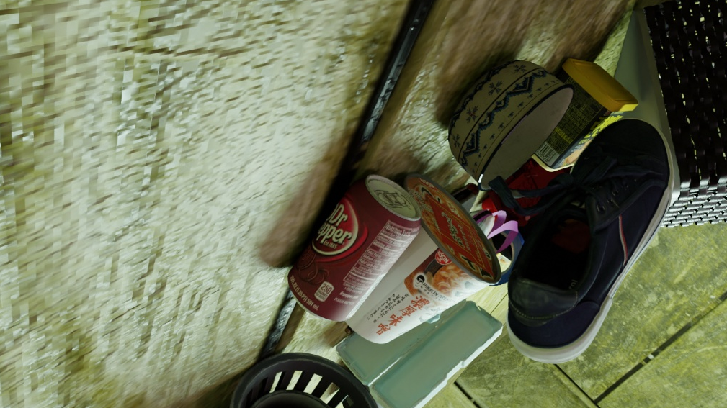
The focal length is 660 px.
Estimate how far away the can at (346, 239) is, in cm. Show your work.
Endpoints: (401, 186), (305, 309)
Actual span: about 12.3 cm
Apparent span = sqrt((401 - 305)^2 + (309 - 186)^2) = 156 px
Distance from the camera = focal length * actual span / apparent span = 660 * 12.3 / 156 = 52.0 cm
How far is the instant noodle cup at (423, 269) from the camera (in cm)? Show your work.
Endpoints: (437, 185), (372, 342)
Actual span: about 15.6 cm
Apparent span = sqrt((437 - 372)^2 + (342 - 185)^2) = 170 px
Distance from the camera = focal length * actual span / apparent span = 660 * 15.6 / 170 = 60.6 cm
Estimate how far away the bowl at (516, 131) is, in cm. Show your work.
Endpoints: (545, 68), (463, 168)
Actual span: about 11.1 cm
Apparent span = sqrt((545 - 463)^2 + (168 - 68)^2) = 129 px
Distance from the camera = focal length * actual span / apparent span = 660 * 11.1 / 129 = 56.8 cm
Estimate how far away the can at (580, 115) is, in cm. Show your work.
Endpoints: (610, 74), (533, 159)
Actual span: about 12.9 cm
Apparent span = sqrt((610 - 533)^2 + (159 - 74)^2) = 115 px
Distance from the camera = focal length * actual span / apparent span = 660 * 12.9 / 115 = 74.0 cm
